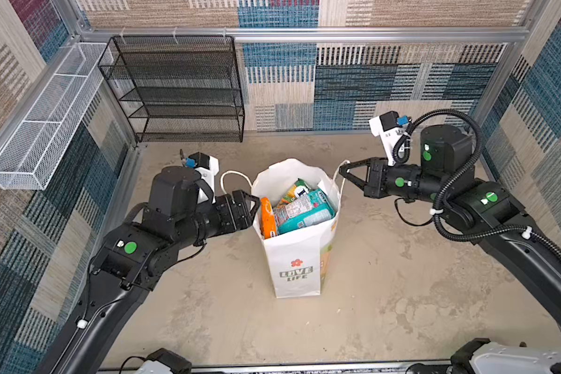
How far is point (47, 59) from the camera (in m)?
0.85
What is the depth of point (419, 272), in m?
0.93
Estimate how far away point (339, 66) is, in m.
1.09
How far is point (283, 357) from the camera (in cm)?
79.0
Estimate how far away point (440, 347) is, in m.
0.81
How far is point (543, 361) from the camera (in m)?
0.51
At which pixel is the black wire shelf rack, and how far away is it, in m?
(170, 88), 1.124 m
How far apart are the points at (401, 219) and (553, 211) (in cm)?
56.6
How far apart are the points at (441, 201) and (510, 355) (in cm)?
30.1
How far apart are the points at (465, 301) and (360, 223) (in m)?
0.32
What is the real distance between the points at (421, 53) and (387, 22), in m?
0.16
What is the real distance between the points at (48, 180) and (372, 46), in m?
0.88
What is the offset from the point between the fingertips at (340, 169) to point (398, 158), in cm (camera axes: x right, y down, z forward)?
8.5, -1.8, -8.2
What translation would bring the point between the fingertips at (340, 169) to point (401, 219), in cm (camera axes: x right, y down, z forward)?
9.6, 8.6, -6.6
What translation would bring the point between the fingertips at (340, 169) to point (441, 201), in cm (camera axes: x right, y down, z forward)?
12.2, 4.5, -16.7
